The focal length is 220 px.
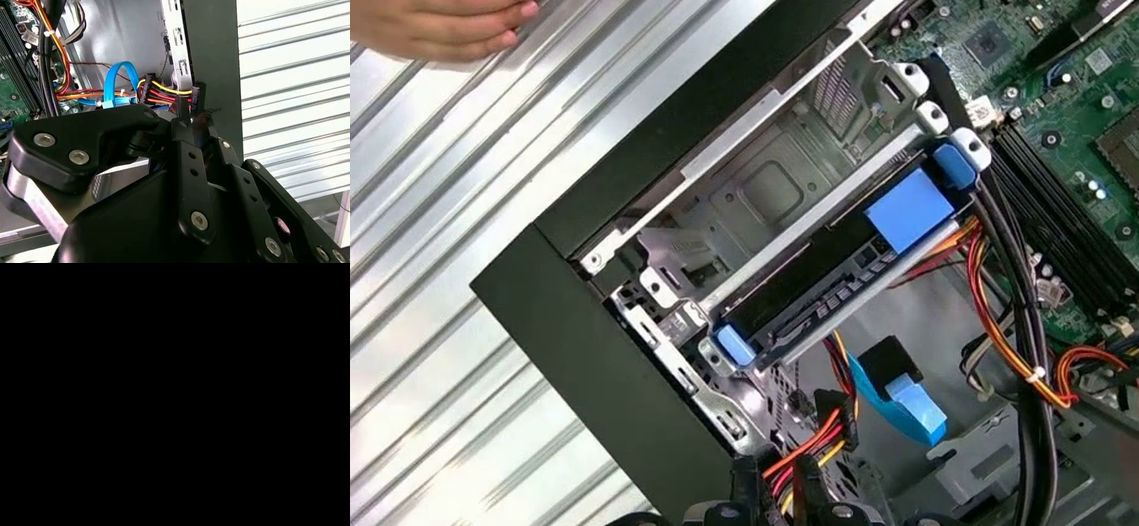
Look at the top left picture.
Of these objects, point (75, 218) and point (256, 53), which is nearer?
point (75, 218)

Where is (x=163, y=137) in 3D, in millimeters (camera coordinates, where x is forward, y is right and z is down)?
(115, -6, 4)

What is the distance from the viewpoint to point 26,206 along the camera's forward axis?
7.5cm

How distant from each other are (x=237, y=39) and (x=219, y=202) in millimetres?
117

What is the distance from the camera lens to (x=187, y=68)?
6.39 inches

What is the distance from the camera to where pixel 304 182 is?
476 millimetres

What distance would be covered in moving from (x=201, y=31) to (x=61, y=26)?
22.5 cm

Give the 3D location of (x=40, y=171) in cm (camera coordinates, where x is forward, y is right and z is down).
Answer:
(6.5, -4.1, 1.2)

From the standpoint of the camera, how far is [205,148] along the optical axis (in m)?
0.134

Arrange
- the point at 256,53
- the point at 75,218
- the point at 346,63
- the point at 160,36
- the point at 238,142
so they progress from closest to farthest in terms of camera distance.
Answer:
the point at 75,218 < the point at 238,142 < the point at 160,36 < the point at 256,53 < the point at 346,63

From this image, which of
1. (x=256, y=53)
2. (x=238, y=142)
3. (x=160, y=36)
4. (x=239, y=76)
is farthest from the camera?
(x=256, y=53)

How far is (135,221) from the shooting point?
63 mm

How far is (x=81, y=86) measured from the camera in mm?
320

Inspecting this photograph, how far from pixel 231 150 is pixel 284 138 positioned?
34.2 centimetres

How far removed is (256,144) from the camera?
1.365ft

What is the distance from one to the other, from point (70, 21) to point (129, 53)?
3.31 inches

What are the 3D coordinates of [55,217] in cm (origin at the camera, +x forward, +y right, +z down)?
(6.2, -3.4, 2.5)

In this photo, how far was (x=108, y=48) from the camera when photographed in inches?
11.93

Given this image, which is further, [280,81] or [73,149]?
[280,81]

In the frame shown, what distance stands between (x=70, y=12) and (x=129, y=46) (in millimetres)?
83

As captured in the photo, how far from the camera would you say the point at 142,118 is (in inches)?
4.22

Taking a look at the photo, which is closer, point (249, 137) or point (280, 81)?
point (280, 81)

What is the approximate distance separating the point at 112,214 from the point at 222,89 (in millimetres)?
133
